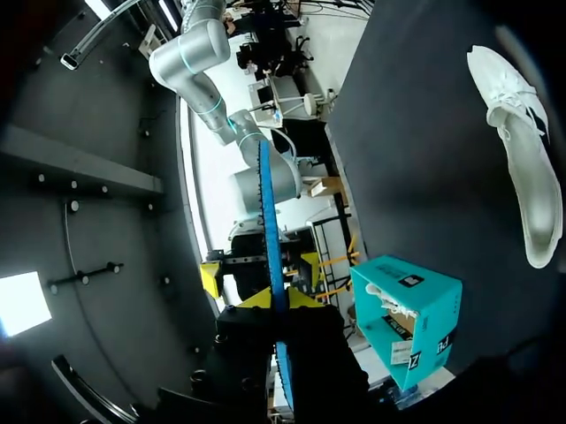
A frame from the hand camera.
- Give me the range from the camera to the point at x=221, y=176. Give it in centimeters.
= 319.8
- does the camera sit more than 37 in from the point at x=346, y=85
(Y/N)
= N
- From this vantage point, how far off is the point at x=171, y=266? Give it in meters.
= 2.821
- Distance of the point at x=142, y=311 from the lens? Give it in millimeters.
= 1833
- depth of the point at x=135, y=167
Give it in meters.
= 2.376
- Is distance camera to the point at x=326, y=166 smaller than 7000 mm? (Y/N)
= Y
